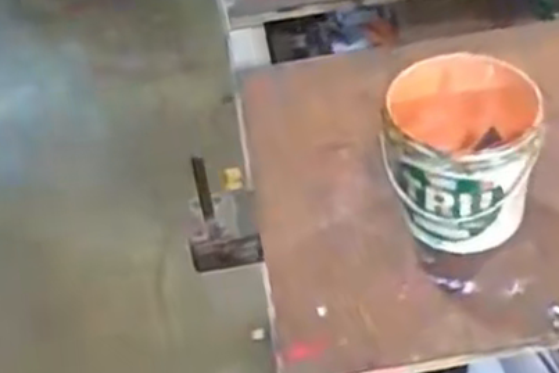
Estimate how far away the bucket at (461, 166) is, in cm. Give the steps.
Edge pixels: (461, 51), (461, 255)
Real size ≈ 17.3 cm
Size in the image = 255 - 51 = 204 px
Focal length ≈ 890 px
Depth = focal length × real size / size in the image = 890 × 17.3 / 204 = 75.5 cm
